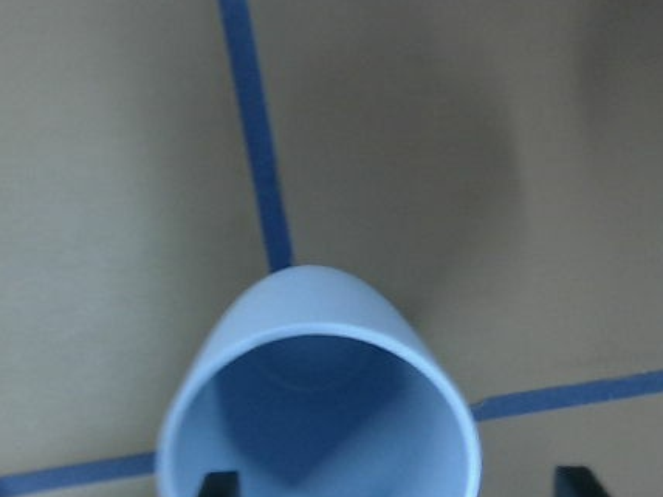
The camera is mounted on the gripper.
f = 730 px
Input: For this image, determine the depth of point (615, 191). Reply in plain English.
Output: Roughly 26.7 cm from the viewpoint.
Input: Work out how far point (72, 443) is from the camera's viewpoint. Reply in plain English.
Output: About 29.6 cm from the camera.
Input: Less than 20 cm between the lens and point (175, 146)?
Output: no
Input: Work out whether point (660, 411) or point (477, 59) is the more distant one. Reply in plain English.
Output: Point (660, 411) is further away.
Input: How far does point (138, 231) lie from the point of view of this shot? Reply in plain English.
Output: Estimated at 27.0 cm.
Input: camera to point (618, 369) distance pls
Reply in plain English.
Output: That's 28.9 cm.
